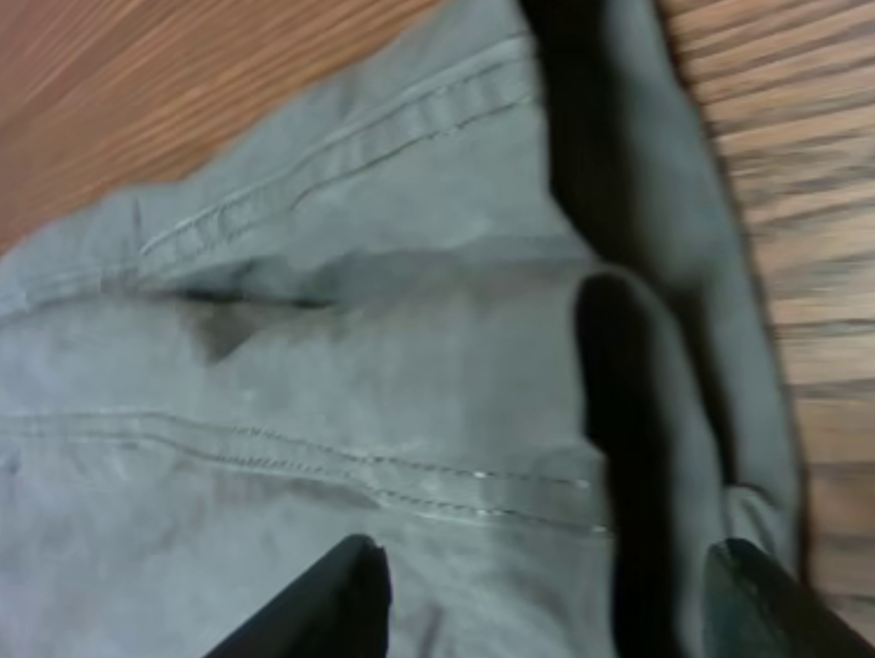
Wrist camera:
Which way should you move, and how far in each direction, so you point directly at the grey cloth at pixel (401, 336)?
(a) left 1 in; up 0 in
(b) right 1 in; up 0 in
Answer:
a
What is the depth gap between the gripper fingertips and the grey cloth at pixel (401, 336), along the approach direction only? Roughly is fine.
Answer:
2 in.
